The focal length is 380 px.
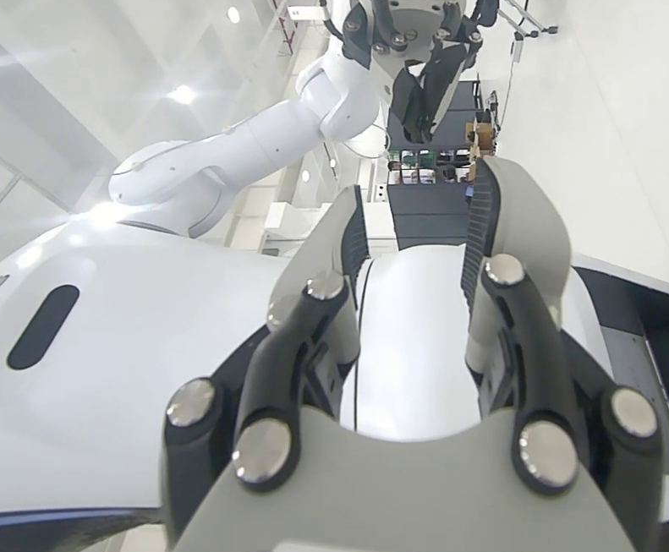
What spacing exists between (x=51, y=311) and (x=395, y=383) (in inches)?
11.64

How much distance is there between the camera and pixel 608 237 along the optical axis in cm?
156.8

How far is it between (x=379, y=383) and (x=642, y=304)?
0.375 meters

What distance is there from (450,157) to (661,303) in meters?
4.268

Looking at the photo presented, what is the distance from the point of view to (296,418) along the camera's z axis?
71mm

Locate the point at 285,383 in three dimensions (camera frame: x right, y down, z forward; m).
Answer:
(-0.007, 0.018, 0.076)

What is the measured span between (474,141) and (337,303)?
4.608m

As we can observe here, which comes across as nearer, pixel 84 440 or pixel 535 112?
pixel 84 440

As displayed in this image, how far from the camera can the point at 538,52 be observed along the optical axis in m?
2.293

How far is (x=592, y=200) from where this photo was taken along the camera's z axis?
1696 millimetres

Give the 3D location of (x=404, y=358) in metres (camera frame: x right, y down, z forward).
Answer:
(0.058, 0.062, 0.314)

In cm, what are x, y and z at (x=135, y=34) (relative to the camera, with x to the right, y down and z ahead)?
(-246.6, -304.5, 470.9)

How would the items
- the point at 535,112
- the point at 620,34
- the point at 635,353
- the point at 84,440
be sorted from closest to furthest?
the point at 84,440
the point at 635,353
the point at 620,34
the point at 535,112

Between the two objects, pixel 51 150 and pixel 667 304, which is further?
pixel 51 150

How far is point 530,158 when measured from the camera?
269.4 centimetres

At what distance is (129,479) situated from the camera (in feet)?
1.194

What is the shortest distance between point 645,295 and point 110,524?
0.568m

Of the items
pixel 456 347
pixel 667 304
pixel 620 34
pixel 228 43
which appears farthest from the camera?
pixel 228 43

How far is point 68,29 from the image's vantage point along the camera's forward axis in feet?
13.629

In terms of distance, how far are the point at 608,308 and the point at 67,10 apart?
5612 millimetres

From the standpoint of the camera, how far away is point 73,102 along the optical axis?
14.589 feet

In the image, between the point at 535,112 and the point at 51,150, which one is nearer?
the point at 535,112

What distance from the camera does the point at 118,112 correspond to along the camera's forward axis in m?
4.844
